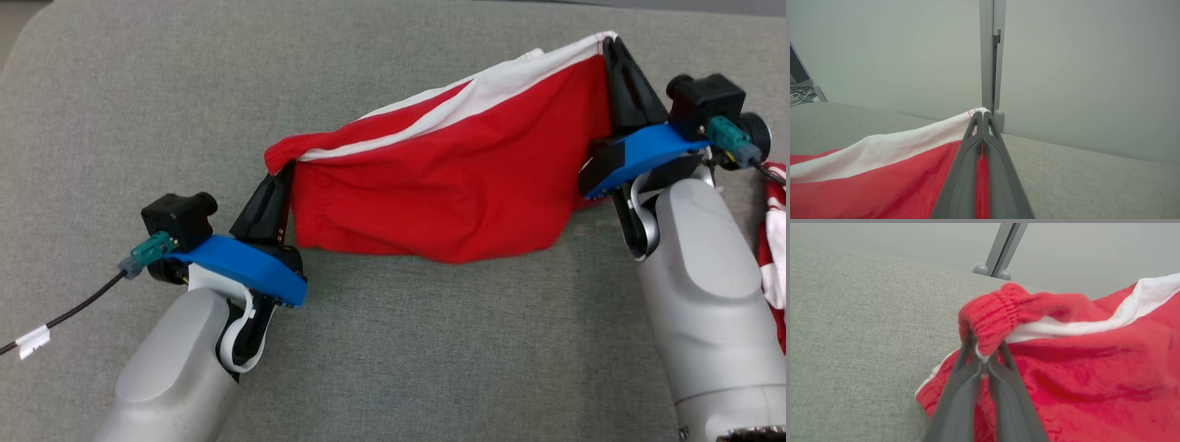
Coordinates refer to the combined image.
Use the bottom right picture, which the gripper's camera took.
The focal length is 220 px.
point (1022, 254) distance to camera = 590 mm.
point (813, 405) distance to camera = 126 mm.
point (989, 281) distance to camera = 301 mm.
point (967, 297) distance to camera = 252 mm.
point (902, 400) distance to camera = 143 mm.
